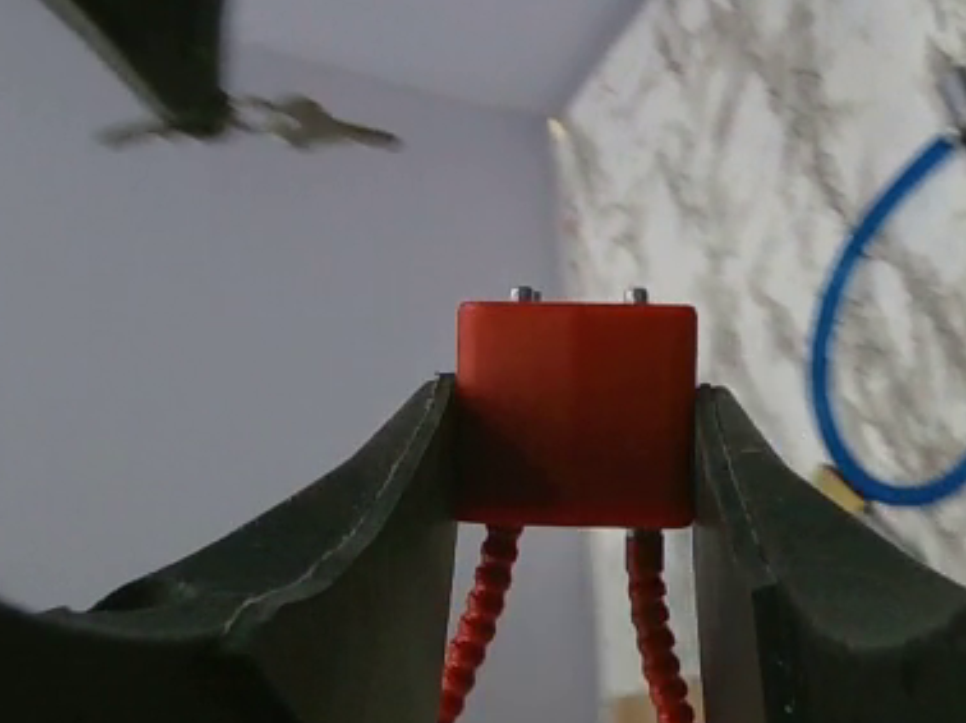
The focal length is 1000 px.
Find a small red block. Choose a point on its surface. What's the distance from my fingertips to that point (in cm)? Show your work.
Where the fingertips would meet: pixel (582, 414), depth ≈ 14.9 cm
Small red block: pixel (576, 392), depth ≈ 13.8 cm
Ahead = object depth - fingertip depth = 13.8 - 14.9 = -1.1 cm
Right of the fingertips ≈ 0.0 cm
Down from the fingertips ≈ -0.4 cm
Straight-line distance = √(ahead² + right² + down²) = √((-1.1)² + 0.0² + (-0.4)²) = 1.2 cm
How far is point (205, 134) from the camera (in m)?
0.245
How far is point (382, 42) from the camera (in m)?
1.040
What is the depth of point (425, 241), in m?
1.005
